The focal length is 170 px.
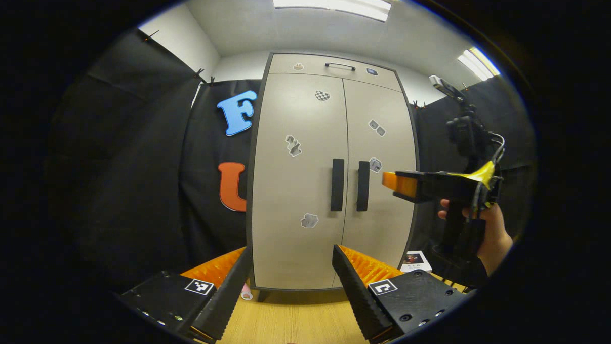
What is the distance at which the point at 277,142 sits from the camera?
1.284ft

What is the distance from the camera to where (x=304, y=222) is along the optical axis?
0.384 m

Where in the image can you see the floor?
(298, 317)

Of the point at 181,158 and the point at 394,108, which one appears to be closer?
the point at 394,108

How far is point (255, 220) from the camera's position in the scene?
1.215ft

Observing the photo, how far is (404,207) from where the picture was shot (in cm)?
41.4

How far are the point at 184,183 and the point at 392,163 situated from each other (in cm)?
94.6

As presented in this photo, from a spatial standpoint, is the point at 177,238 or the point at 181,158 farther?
the point at 181,158

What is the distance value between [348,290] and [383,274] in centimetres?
2.8

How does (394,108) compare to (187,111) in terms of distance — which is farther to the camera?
(187,111)

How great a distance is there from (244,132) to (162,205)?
601mm

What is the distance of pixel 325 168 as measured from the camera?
401 millimetres

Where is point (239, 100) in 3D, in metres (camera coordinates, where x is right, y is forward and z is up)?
(-0.381, 0.815, 0.484)

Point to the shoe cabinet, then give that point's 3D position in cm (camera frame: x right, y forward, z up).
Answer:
(334,170), at (6.7, 37.1, 0.3)

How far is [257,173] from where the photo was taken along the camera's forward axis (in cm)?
38.0

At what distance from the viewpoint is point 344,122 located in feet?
1.374

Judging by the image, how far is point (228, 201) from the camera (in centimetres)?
74.0

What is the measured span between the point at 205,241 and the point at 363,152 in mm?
903

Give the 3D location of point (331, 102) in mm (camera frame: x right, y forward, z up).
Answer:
(77, 420, 225)
